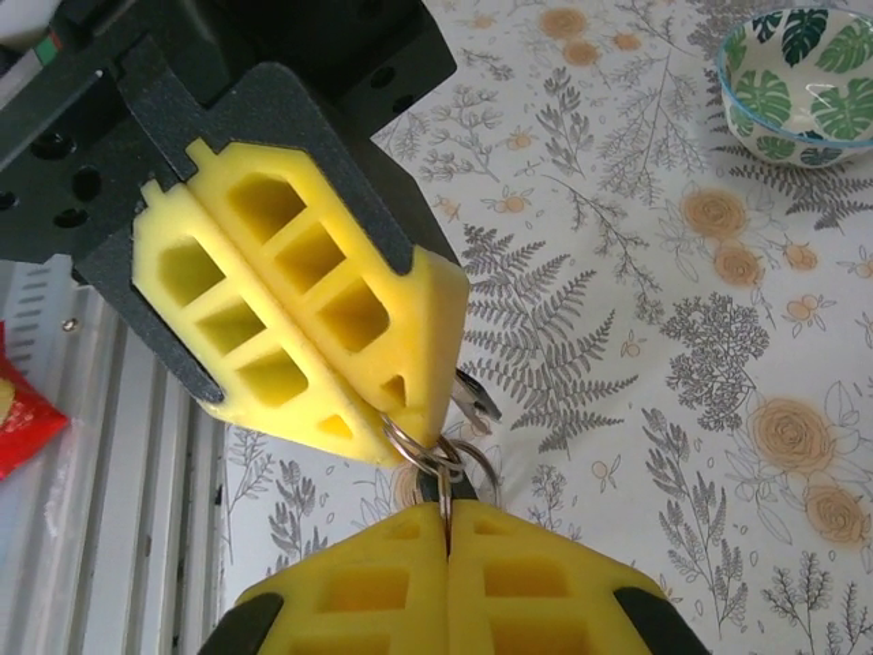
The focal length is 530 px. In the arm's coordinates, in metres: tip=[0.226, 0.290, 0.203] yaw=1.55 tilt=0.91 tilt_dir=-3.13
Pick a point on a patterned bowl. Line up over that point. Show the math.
Patterned bowl: at (795, 67)
Spot straight below the gripper: (462, 574)
Error right in the image ~ 0.242 m
Error up in the image ~ 0.314 m
Image right, in the arm's axes = (cos(yaw), sin(yaw)) = (cos(1.55), sin(1.55)) = (0.021, 1.000)
Image up, in the arm's axes = (-sin(yaw), cos(yaw)) = (-1.000, 0.021)
Move = error right * image right + error up * image up = 0.242 * (0.021, 1.000) + 0.314 * (-1.000, 0.021) = (-0.309, 0.249) m
Target = tip + move = (0.226, 0.290) + (-0.309, 0.249) = (-0.083, 0.539) m
Length of the move = sqrt((-0.309)**2 + 0.249**2) = 0.397 m
Already lined up (within 0.02 m)? 0.397 >= 0.02, so no
